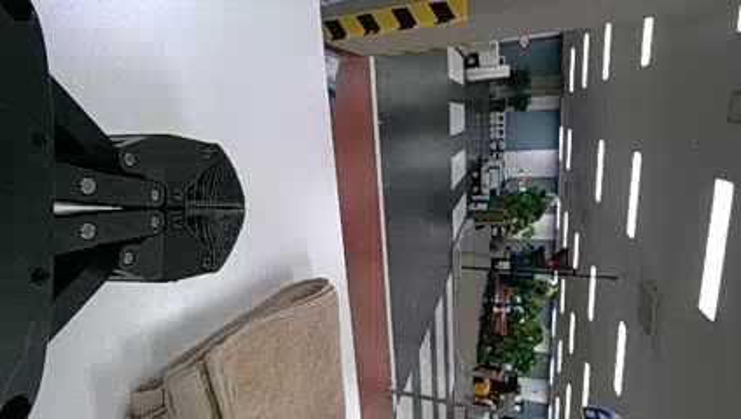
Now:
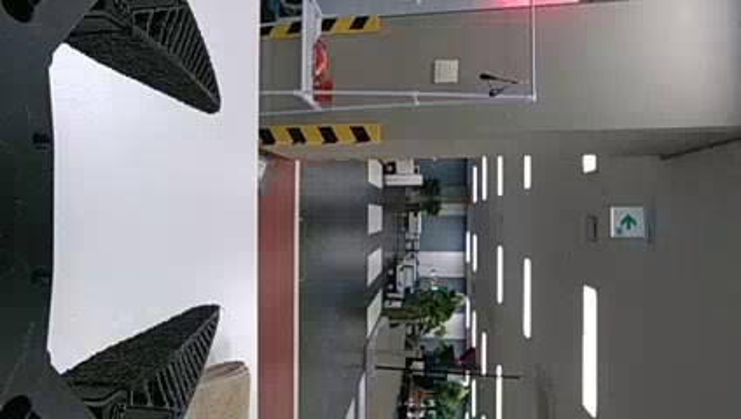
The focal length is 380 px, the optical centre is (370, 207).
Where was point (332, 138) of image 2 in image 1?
[410, 22]
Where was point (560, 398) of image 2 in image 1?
[666, 300]
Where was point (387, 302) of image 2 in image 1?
[472, 205]
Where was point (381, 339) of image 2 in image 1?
[466, 241]
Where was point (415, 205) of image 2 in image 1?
[500, 101]
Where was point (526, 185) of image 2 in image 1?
[644, 61]
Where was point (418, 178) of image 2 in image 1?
[504, 70]
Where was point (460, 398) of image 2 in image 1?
[548, 296]
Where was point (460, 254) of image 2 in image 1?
[551, 152]
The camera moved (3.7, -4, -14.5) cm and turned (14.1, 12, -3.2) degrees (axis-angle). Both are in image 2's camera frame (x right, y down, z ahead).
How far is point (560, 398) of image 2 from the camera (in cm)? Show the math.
In image 1: (666, 300)
Lens distortion: small
With the camera's turn undone = (666, 300) rotated by (-14.1, -12, 3.2) degrees = (567, 402)
Shift in x = 567 - 560 = 7 px, too small to triangulate
Depth ≈ 464.3 cm
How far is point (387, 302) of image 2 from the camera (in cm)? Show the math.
In image 1: (472, 205)
Lens distortion: small
With the camera's turn undone = (472, 205) rotated by (-14.1, -12, 3.2) degrees = (389, 303)
Shift in x = 389 - 387 = 2 px, too small to triangulate
Depth ≈ 906.2 cm
